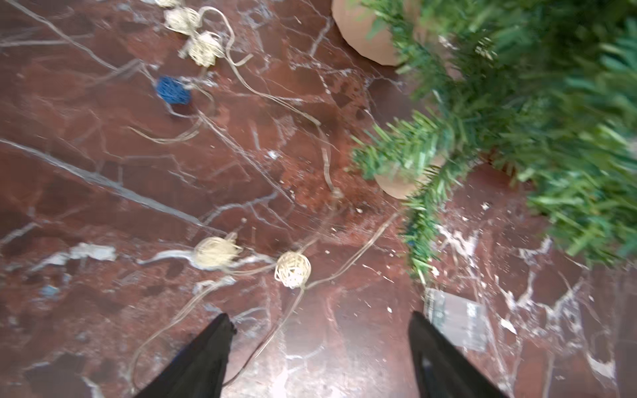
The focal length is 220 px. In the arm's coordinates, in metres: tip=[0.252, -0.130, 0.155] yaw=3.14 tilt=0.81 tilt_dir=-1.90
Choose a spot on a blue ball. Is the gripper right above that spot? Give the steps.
Blue ball: at (171, 92)
Spot straight below the gripper: (272, 291)
Error right in the image ≈ -0.112 m
Error up in the image ≈ 0.181 m
Image right, in the arm's axes = (cos(yaw), sin(yaw)) = (cos(3.14), sin(3.14)) = (-1.000, 0.002)
Image up, in the arm's axes = (-sin(yaw), cos(yaw)) = (-0.002, -1.000)
Move = error right * image right + error up * image up = -0.112 * (-1.000, 0.002) + 0.181 * (-0.002, -1.000) = (0.112, -0.181) m
Target = tip + move = (0.252, -0.130) + (0.112, -0.181) = (0.364, -0.311) m
Length of the move = sqrt(0.112^2 + (-0.181)^2) = 0.213 m
Lined up (within 0.02 m)? 0.213 >= 0.02, so no
